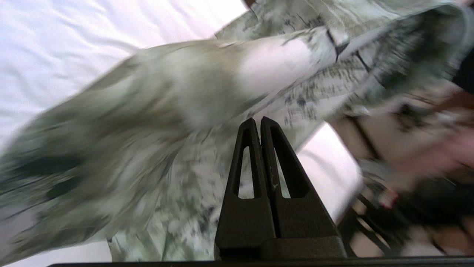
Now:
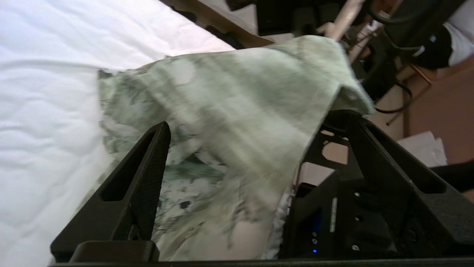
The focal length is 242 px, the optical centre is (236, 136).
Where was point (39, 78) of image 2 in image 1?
[121, 60]
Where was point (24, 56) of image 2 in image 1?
[118, 36]
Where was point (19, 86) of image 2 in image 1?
[102, 62]
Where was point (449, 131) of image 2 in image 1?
out of view
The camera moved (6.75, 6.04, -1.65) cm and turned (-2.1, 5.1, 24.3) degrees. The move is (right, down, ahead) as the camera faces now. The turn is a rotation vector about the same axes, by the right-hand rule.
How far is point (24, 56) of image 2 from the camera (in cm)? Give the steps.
Match in image 1: (118, 36)
Lens distortion: small
With the camera's turn undone = (118, 36) rotated by (2.1, -5.1, -24.3) degrees = (53, 86)
Parallax in y = 86 − 56 = 30 px
Pixels from centre = 86 − 136 = -50 px
Depth = (focal length × move down − pixels from centre × move ahead) / parallax = (242 × 6.04 − (-50) × (-1.65)) / 30 = (1461.68 − 82.5) / 30 = 1379.18 / 30 = 46.0 cm
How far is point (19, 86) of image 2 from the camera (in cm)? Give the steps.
Match in image 1: (102, 62)
Lens distortion: small
With the camera's turn undone = (102, 62) rotated by (2.1, -5.1, -24.3) degrees = (49, 119)
Parallax in y = 119 − 86 = 33 px
Pixels from centre = 119 − 136 = -17 px
Depth = (focal length × move down − pixels from centre × move ahead) / parallax = (242 × 6.04 − (-17) × (-1.65)) / 33 = (1461.68 − 28.05) / 33 = 1433.63 / 33 = 43.4 cm
